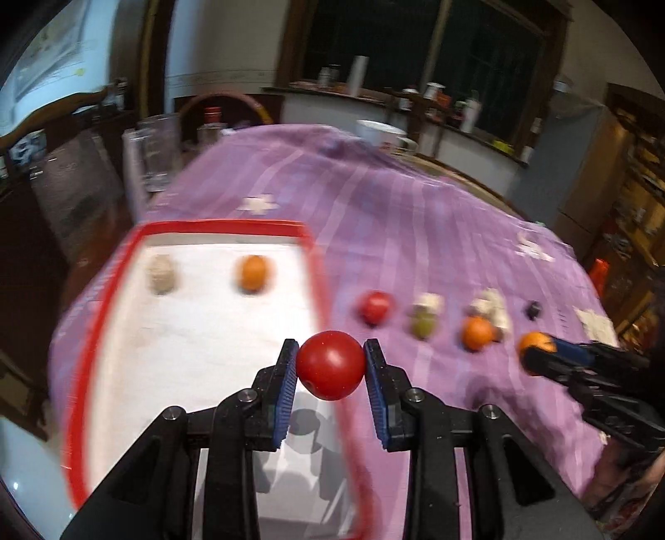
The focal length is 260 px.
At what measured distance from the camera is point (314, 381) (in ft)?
0.335

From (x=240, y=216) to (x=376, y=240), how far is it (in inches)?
7.31

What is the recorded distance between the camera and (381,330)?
0.764ft

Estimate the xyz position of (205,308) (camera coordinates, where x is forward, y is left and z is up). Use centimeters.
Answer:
(21.2, 11.5, -2.5)

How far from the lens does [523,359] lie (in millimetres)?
139

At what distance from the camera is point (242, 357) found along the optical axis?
0.188 m

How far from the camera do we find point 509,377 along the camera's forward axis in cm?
21.2

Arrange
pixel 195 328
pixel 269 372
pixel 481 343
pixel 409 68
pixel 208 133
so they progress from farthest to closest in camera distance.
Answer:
pixel 409 68 > pixel 208 133 > pixel 481 343 > pixel 195 328 > pixel 269 372

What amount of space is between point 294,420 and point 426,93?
5.946 ft

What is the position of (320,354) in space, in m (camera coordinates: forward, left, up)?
(0.105, 0.005, -0.031)

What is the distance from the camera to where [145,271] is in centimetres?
22.3

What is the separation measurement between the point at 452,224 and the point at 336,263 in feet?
0.840

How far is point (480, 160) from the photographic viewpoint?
144.1 cm

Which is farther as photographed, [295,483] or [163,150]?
[163,150]

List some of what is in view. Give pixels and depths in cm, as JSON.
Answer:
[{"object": "red-edged tray", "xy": [320, 287], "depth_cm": 22.0}, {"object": "white mug", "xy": [380, 133], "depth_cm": 47.8}, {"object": "red tomato", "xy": [331, 364], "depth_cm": 10.2}, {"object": "small orange fruit", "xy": [254, 272], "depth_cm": 22.1}]

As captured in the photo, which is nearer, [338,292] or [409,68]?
[338,292]

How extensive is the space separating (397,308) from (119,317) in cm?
28.2

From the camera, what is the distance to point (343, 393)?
104mm
